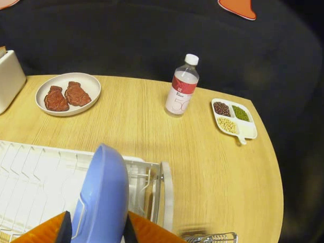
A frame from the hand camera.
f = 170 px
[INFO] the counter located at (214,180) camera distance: 0.365 metres.
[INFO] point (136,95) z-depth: 0.492 metres.
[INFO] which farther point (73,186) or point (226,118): Point (226,118).
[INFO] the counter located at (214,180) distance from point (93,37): 0.574 metres.
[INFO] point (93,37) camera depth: 0.483 metres.
